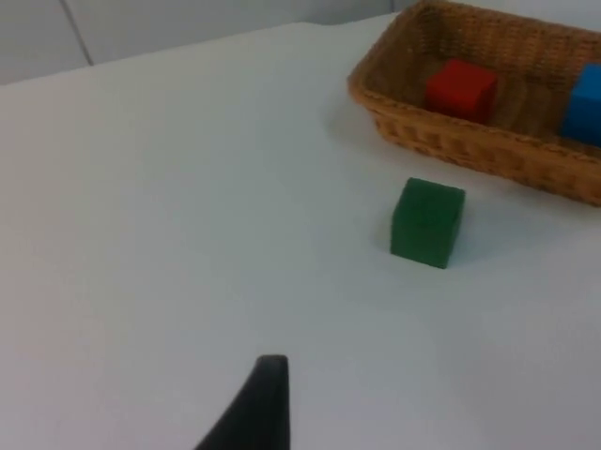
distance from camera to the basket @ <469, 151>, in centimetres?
52.5
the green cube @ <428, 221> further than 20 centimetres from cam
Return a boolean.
True
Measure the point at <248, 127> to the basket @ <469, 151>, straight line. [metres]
0.234
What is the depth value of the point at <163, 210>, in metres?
0.549
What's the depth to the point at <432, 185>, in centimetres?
47.7
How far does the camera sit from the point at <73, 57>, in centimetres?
70.4
